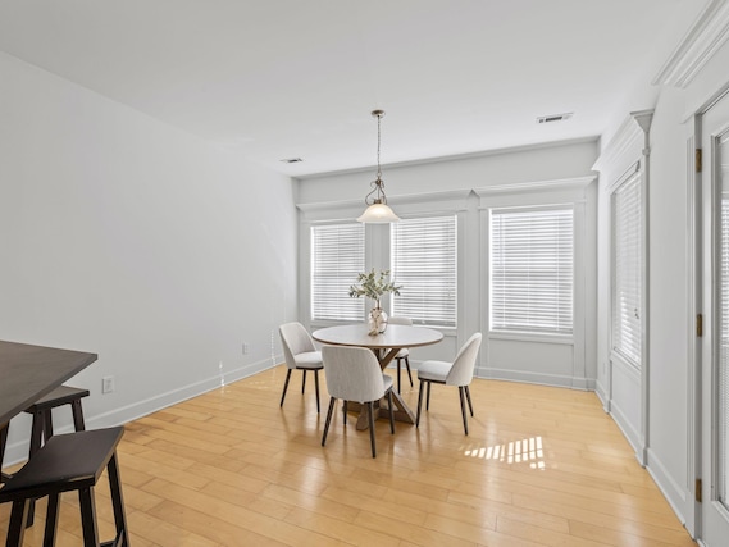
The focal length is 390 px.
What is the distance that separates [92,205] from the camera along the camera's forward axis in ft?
10.5

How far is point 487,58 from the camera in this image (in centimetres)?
269

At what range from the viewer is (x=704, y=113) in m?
1.95

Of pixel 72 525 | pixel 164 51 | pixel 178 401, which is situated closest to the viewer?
pixel 72 525

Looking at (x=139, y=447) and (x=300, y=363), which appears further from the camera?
(x=300, y=363)

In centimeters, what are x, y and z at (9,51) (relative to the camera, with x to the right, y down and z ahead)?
(-236, -147, 256)

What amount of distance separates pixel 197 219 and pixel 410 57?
2788 mm

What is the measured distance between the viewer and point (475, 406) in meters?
3.87

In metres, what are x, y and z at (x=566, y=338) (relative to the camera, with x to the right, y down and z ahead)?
(2.31, 0.75, 4.50)

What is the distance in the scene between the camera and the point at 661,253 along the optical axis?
2487 millimetres

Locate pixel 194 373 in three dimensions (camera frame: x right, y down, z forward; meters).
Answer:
(-1.82, 1.07, 4.15)

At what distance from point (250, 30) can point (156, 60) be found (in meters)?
0.82

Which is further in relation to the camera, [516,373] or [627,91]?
[516,373]

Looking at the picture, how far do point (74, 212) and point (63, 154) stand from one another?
1.45ft

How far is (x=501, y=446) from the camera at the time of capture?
300 centimetres

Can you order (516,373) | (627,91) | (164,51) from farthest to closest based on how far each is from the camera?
(516,373) > (627,91) > (164,51)

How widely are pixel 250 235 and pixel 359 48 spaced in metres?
3.02

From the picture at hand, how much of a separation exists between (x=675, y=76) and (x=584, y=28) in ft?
2.07

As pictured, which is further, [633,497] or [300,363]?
[300,363]

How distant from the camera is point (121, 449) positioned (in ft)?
9.62

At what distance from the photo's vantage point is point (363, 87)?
10.1 ft

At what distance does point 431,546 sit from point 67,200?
3.43m

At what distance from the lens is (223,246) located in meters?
4.57
